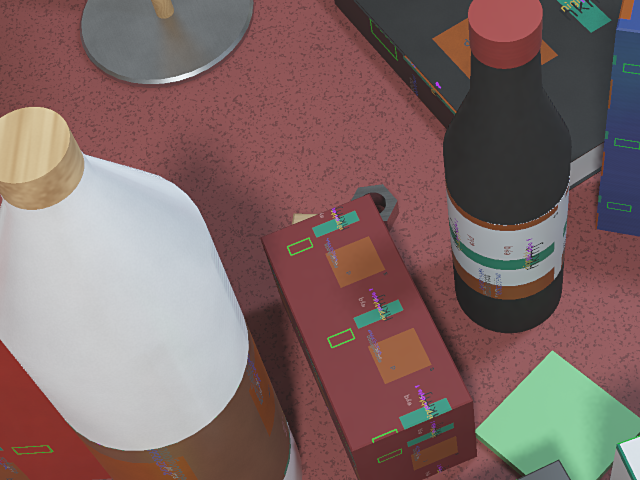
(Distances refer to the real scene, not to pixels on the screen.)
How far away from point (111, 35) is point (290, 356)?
0.27 m

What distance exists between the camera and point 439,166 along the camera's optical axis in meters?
0.74

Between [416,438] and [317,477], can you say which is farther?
[317,477]

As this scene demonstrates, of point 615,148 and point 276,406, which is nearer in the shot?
point 276,406

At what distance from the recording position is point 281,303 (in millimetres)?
711

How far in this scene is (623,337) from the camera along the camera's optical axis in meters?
0.67

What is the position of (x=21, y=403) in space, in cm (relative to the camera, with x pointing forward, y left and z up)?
(58.1, 14.1, -7.7)

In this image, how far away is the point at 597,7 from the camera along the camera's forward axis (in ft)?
2.47

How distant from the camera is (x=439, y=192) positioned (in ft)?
2.41

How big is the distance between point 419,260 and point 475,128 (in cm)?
17.6

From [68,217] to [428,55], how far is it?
1.269ft

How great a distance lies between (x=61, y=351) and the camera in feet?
1.43

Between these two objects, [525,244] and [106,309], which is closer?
[106,309]

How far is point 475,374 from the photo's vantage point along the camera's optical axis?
0.67 meters

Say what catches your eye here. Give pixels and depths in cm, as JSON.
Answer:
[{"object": "bottle", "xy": [129, 315], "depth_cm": 43.3}]

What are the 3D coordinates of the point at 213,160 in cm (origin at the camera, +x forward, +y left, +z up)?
(77.0, 6.6, 5.0)

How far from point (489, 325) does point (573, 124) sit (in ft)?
0.42

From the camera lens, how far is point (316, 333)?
61.3 cm
